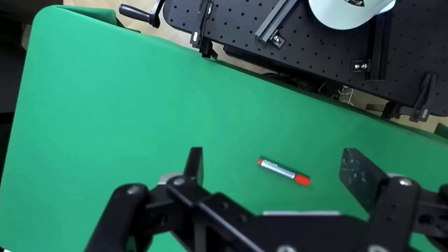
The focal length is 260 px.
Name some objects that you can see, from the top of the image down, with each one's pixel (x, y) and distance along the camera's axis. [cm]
1. black perforated metal board: [418, 42]; 53.6 cm
2. red and silver marker: [300, 179]; 59.6 cm

